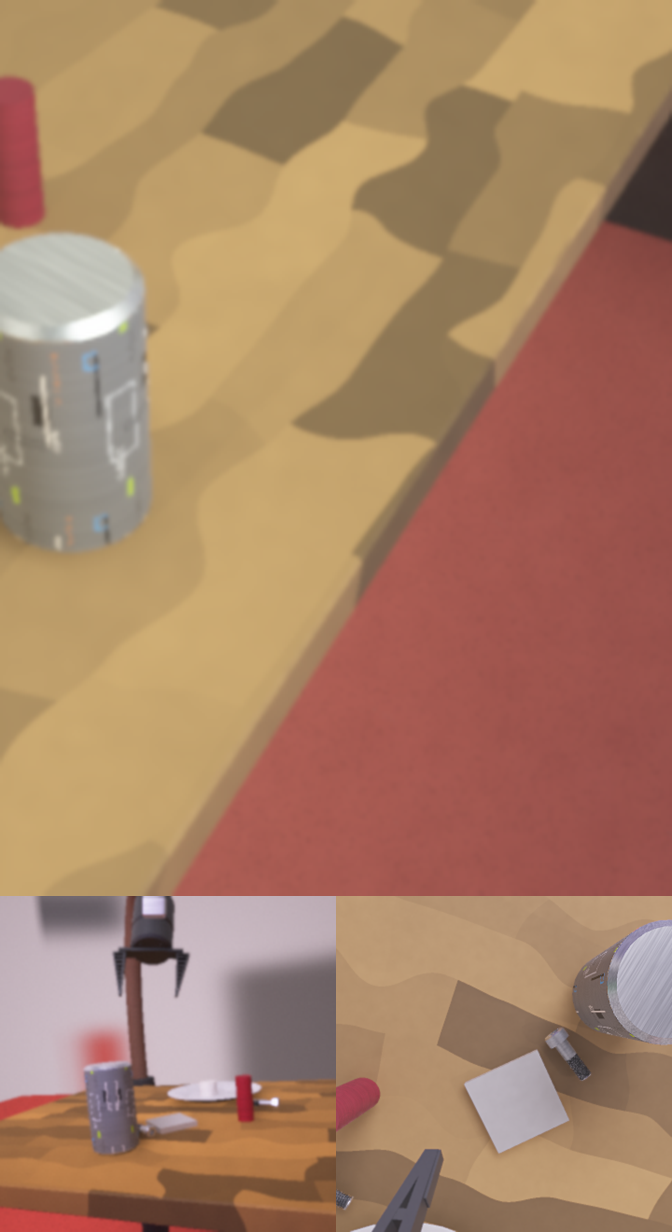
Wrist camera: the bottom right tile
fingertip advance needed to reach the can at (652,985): 4 inches
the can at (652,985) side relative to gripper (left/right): Right
